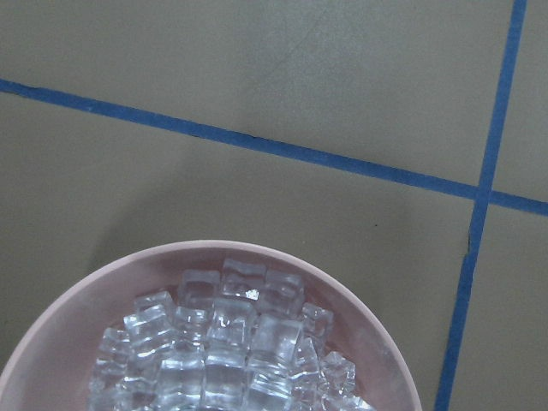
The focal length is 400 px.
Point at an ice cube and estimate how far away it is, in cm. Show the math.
Location: (242, 277)
Edges: (221, 276), (264, 283)
Size in pixels = sqrt((264 - 221)**2 + (283 - 276)**2) = 44 px
True size ~ 2.4 cm
Distance = focal length * true size / size in pixels = 400 * 2.4 / 44 = 21.8 cm
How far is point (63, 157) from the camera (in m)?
0.282
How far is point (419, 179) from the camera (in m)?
0.289
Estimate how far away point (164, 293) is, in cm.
24.0
